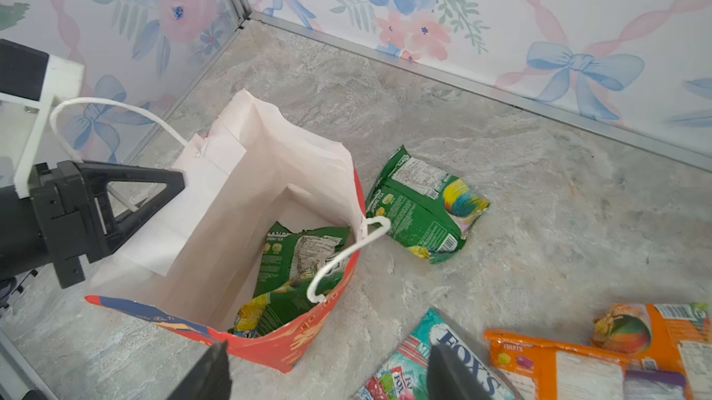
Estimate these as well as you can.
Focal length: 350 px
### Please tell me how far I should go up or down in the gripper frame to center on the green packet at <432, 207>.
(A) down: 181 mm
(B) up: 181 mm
A

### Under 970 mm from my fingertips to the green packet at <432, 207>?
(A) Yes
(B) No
A

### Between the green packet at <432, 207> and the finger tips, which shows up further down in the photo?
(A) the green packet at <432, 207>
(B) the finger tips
B

